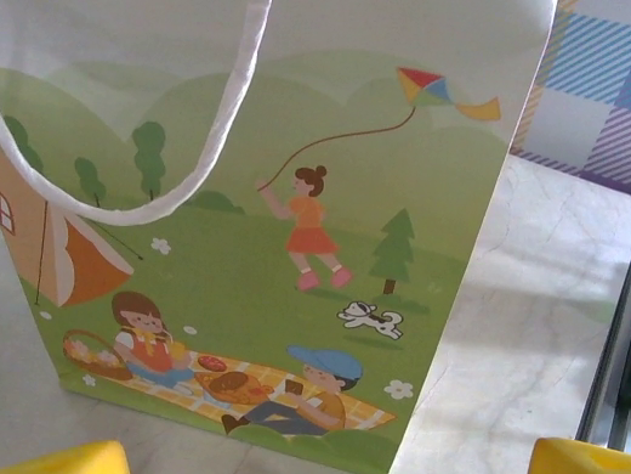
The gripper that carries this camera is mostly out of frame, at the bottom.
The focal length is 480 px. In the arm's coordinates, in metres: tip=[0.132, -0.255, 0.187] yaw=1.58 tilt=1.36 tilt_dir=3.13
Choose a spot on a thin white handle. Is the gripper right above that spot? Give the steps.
Thin white handle: pixel (164, 206)
Spot straight below the gripper: below the image
Gap right in the image ≈ -0.057 m
Gap up in the image ≈ 0.102 m
Image right, in the arm's axes = (cos(yaw), sin(yaw)) = (cos(1.58), sin(1.58)) = (-0.009, 1.000)
Image up, in the arm's axes = (-sin(yaw), cos(yaw)) = (-1.000, -0.009)
Move = gap right × image right + gap up × image up = -0.057 × (-0.009, 1.000) + 0.102 × (-1.000, -0.009) = (-0.101, -0.058) m
Goal = tip + move = (0.132, -0.255) + (-0.101, -0.058) = (0.031, -0.313) m
Length of the move = √((-0.101)² + (-0.058)²) = 0.116 m
Lined up (within 0.02 m)? 0.116 ≥ 0.02, so no
